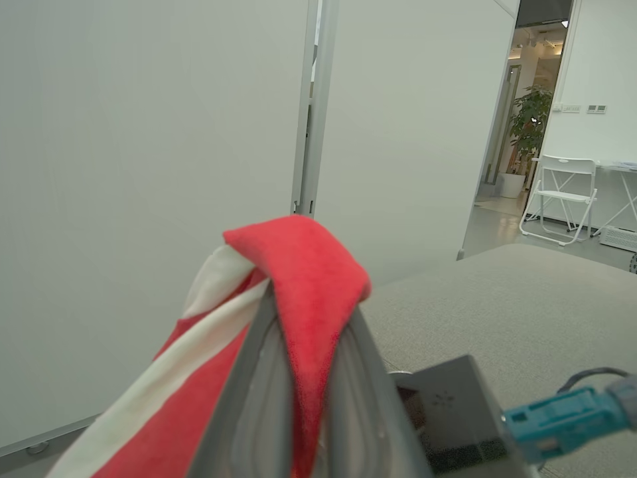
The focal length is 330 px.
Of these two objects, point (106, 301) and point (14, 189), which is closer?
point (14, 189)

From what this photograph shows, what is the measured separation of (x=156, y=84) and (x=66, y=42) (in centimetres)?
14.2

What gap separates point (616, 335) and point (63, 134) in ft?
3.488

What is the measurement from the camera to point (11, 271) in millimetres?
510

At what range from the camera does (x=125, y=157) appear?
564mm

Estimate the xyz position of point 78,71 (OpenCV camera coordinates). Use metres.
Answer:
(-0.370, -0.260, 0.465)

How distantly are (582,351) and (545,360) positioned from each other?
103 millimetres

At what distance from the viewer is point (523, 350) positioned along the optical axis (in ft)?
1.816

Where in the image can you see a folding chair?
[559,196]

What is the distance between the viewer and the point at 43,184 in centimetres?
49.4

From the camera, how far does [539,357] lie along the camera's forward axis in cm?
54.3

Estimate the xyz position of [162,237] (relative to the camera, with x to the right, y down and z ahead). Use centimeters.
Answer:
(-33.2, -0.3, 68.0)

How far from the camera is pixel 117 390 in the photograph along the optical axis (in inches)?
27.96

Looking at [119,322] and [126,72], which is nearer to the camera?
[126,72]

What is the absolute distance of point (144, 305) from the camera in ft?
2.332

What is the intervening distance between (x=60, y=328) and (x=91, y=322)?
0.055m

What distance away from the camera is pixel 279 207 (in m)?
0.866
